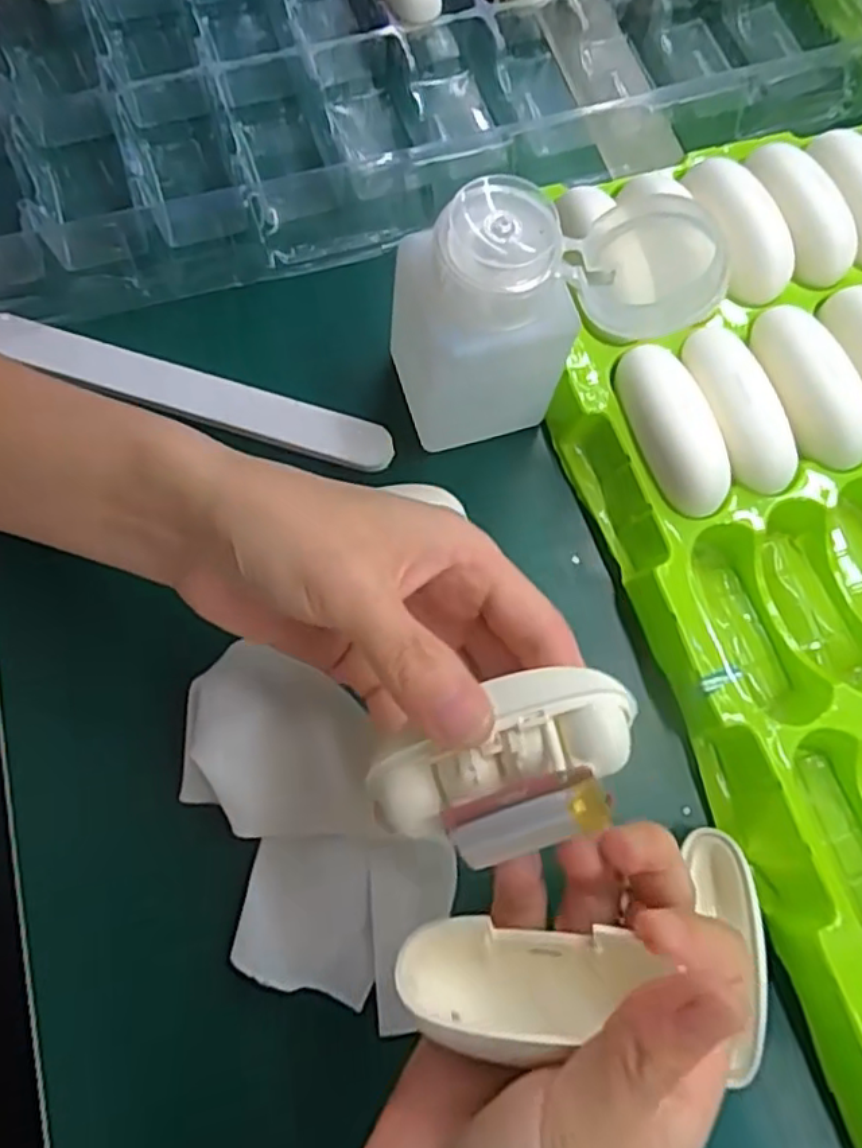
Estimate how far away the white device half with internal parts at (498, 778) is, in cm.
17.7
